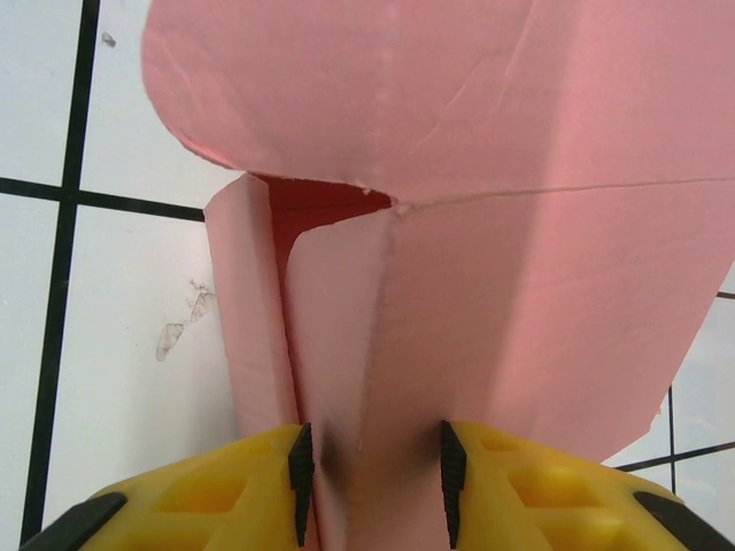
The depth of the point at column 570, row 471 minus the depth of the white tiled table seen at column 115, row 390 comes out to -5.0 cm.
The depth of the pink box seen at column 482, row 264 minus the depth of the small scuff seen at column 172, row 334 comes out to -4.2 cm.
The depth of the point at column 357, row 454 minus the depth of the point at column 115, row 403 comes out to -3.4 cm.
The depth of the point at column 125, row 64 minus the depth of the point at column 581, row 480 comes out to 5.9 cm.
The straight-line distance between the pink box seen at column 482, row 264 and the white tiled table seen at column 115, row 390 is 9.9 cm.
